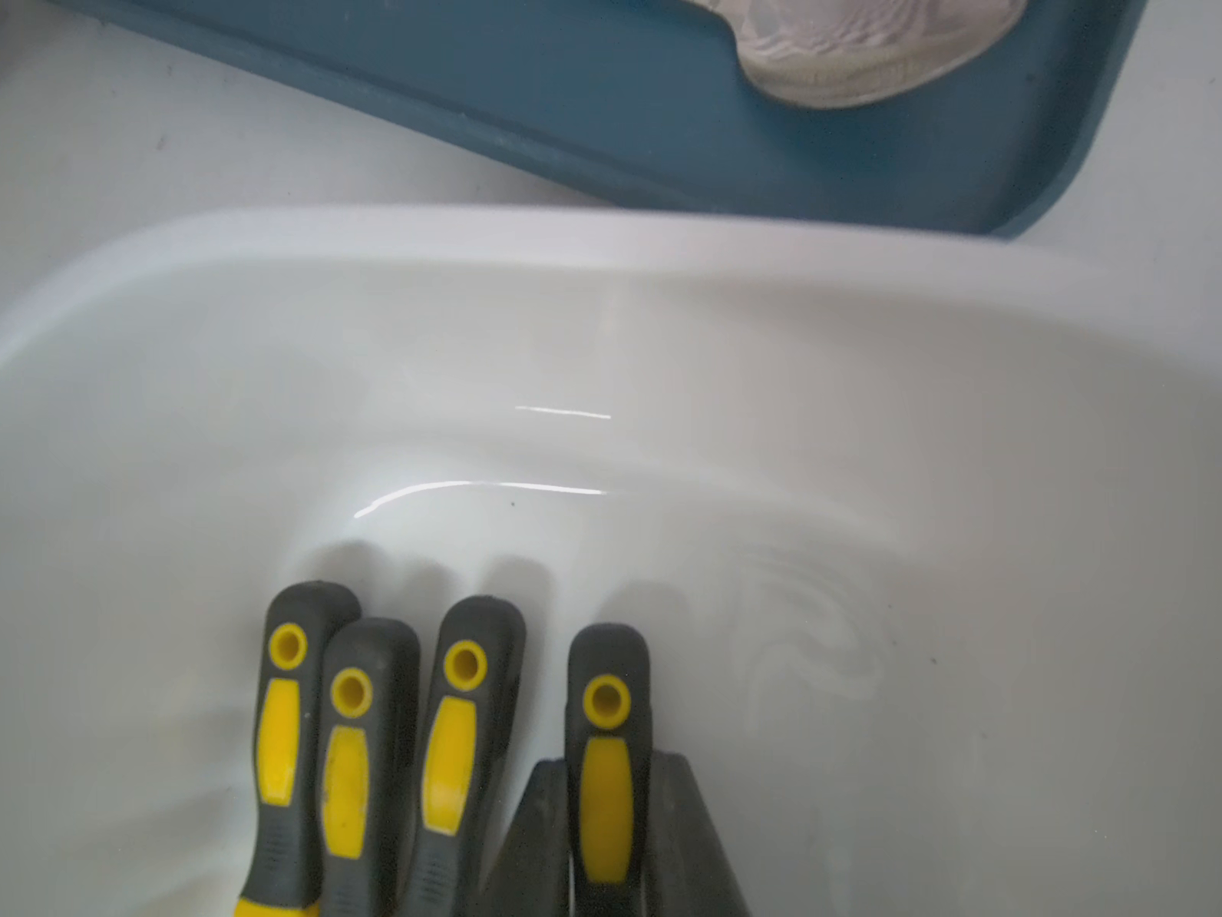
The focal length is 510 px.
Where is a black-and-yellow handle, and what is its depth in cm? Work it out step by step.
Pixel: (480, 638)
Endpoints: (418, 754), (501, 769)
Span in the image = sqrt((501 - 418)**2 + (769 - 754)**2) = 84 px
Real span ~ 1.6 cm
Distance = focal length * real span / span in the image = 510 * 1.6 / 84 = 9.7 cm
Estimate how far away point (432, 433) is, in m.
0.108
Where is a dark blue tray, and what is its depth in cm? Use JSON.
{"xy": [603, 94], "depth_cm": 11.9}
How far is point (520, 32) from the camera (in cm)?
12.5
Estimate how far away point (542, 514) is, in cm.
10.9
